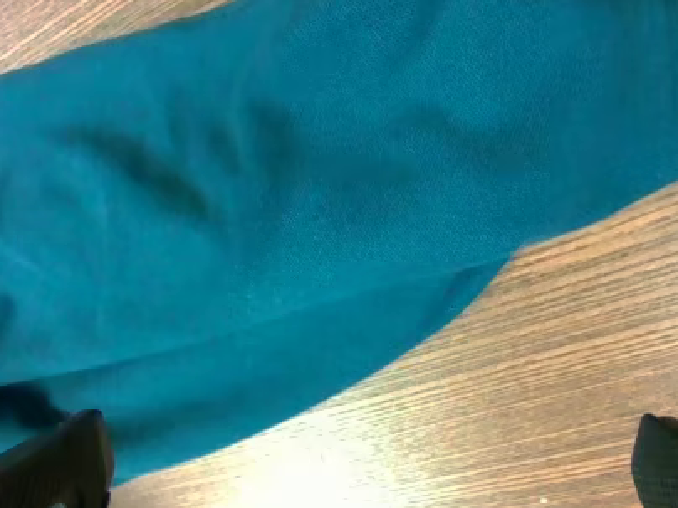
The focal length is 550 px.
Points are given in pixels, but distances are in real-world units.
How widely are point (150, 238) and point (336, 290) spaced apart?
0.080 meters

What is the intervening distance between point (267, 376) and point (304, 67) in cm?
13.0

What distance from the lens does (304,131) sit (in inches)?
8.04

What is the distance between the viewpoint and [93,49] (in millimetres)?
227

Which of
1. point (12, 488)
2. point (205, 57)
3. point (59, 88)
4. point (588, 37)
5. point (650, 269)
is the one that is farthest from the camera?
point (59, 88)

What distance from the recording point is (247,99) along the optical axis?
0.206 m

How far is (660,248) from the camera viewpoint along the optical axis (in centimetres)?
18.3

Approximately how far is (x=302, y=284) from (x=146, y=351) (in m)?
0.084

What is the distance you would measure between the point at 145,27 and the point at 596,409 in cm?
23.3

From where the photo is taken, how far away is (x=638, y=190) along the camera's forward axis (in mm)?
179

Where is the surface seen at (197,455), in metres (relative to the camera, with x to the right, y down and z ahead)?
(-0.066, 0.095, 0.266)

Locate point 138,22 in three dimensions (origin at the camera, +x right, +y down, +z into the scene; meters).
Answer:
(-0.079, -0.092, 0.221)

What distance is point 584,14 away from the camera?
0.536ft

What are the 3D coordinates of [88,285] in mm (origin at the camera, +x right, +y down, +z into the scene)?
(-108, 14, 246)

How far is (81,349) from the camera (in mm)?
257

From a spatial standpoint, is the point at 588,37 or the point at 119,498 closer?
the point at 588,37

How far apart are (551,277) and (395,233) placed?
0.061 metres

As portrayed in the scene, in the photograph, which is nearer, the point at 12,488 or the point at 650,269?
the point at 12,488

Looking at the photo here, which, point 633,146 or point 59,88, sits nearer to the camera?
point 633,146

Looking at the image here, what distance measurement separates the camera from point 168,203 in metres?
0.224

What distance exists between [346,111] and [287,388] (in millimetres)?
122

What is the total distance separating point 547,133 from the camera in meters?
0.177

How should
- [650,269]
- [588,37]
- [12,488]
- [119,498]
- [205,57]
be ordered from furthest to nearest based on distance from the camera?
[119,498] > [205,57] > [650,269] > [588,37] > [12,488]
